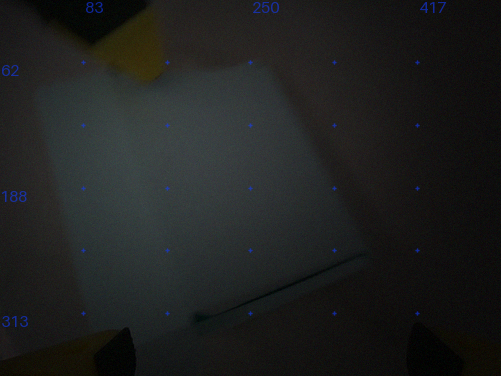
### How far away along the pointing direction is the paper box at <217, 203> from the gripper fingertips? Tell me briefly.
Roughly 0.098 m ahead of the tips.

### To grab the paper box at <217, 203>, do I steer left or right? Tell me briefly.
Left.

